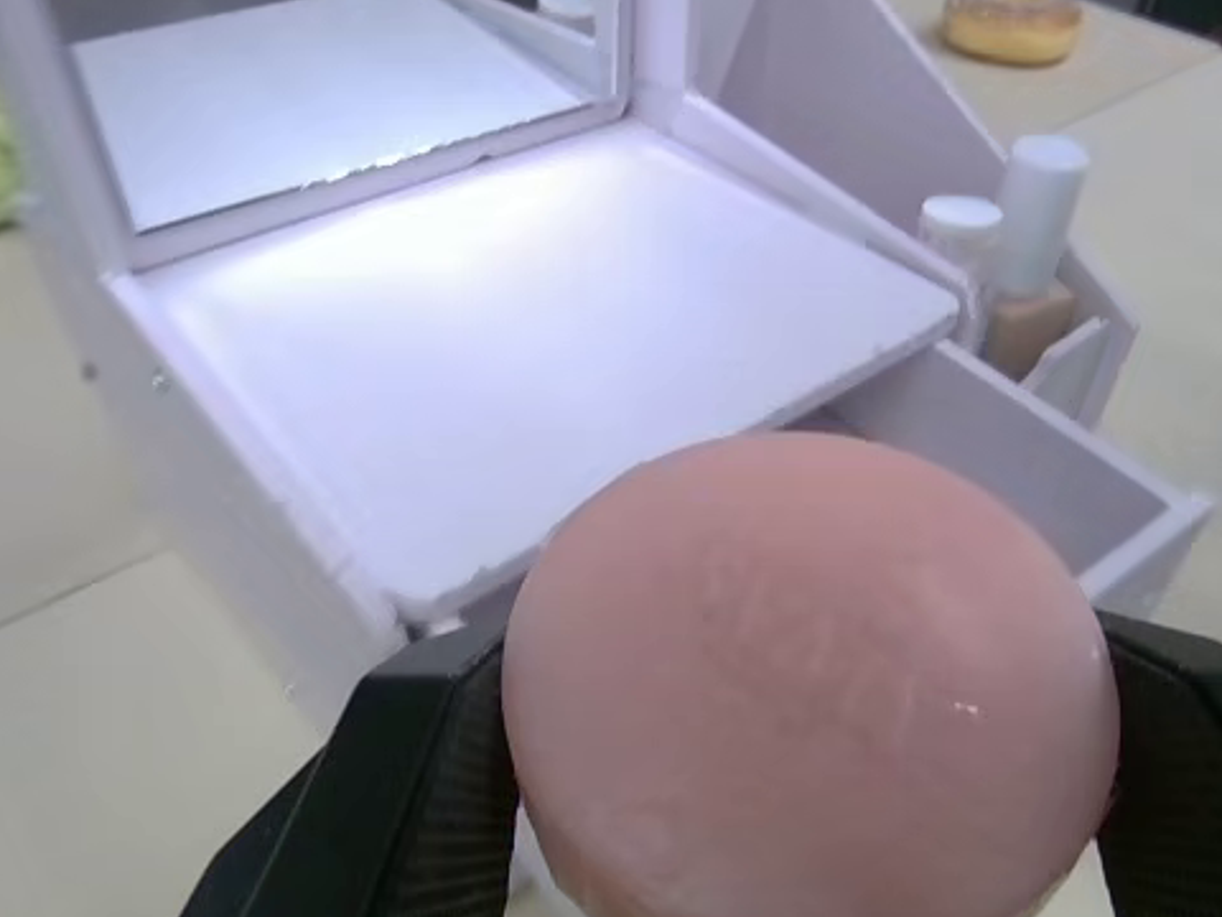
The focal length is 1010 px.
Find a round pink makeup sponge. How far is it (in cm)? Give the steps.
Position in the image: (813, 689)
Opposite edges: (524, 789), (1104, 644)
Span in pixels = √((1104 - 524)² + (789 - 644)²) = 598 px
Physical span ≈ 5.2 cm
Depth = focal length · physical span / span in pixels = 1010 · 5.2 / 598 = 8.8 cm
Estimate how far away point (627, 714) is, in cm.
8.1
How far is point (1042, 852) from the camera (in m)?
0.078
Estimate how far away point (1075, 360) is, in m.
0.328
